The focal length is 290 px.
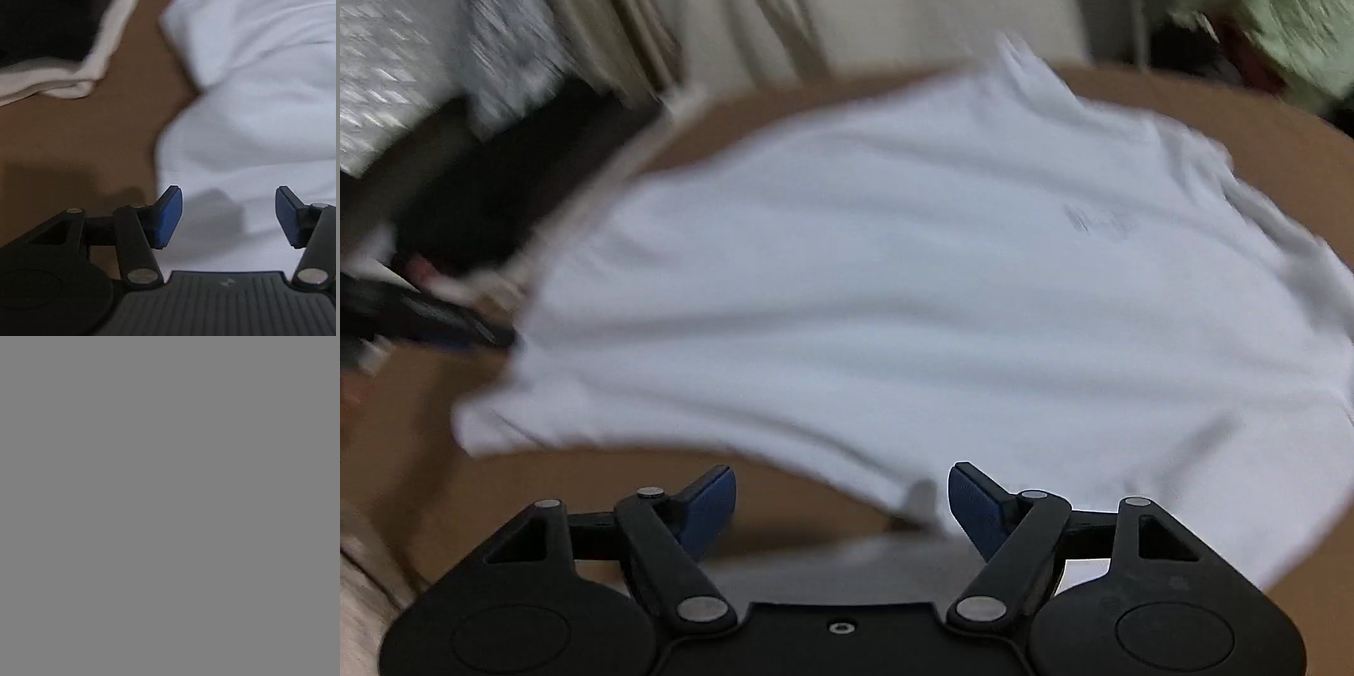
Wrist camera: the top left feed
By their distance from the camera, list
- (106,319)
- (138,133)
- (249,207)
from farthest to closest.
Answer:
1. (138,133)
2. (249,207)
3. (106,319)

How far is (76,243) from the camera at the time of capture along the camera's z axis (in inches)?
3.34

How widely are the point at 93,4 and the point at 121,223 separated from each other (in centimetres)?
27.9

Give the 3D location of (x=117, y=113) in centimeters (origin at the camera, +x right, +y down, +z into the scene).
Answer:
(-5.0, -5.2, 27.8)

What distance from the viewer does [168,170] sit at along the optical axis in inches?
9.14

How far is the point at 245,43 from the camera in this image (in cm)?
26.1

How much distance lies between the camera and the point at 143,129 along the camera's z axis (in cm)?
26.3

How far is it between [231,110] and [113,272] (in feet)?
0.516

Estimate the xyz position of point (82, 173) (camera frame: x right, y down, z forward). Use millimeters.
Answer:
(-80, 7, 262)

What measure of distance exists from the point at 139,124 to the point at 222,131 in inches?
3.32

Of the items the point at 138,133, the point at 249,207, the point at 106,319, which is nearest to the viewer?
the point at 106,319

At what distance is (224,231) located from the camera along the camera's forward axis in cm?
20.6

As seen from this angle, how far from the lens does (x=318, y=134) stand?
0.200 metres

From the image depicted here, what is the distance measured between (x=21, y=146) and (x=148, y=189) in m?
0.160

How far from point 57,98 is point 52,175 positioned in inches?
3.63

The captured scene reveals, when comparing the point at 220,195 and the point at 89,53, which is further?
the point at 89,53

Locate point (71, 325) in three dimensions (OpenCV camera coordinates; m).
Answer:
(-0.021, 0.033, 0.052)

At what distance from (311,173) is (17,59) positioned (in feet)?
1.047

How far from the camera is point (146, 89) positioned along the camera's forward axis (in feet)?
0.918

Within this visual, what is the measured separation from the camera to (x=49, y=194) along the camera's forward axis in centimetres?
26.4

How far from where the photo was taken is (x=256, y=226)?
200 millimetres
